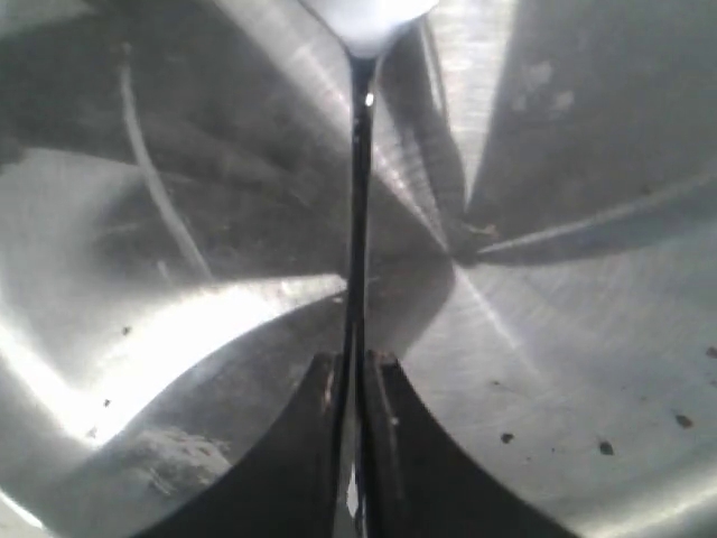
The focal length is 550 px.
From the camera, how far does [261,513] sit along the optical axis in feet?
0.205

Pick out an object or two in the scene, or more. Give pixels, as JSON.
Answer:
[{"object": "spoon", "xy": [359, 213]}]

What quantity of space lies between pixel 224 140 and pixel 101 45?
0.027 m

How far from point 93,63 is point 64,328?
66 mm

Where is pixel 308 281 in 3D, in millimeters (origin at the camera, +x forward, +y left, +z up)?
(128, 11, -8)

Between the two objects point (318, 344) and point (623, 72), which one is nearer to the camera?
point (623, 72)

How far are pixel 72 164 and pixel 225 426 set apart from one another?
7.8 centimetres

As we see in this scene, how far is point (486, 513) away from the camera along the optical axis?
6.4 cm

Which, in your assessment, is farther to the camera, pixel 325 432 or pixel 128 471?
pixel 128 471

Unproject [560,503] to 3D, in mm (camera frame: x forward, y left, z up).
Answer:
(164, -60, -76)

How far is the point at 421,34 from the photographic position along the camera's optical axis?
0.101 metres

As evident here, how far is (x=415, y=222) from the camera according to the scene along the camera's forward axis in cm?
12.0

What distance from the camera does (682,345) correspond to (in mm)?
135

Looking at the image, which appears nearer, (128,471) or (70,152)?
(70,152)

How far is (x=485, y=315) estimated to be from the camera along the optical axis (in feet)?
0.431

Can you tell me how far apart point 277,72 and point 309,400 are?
61 millimetres

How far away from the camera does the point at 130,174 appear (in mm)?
115

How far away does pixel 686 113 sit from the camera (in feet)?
0.352
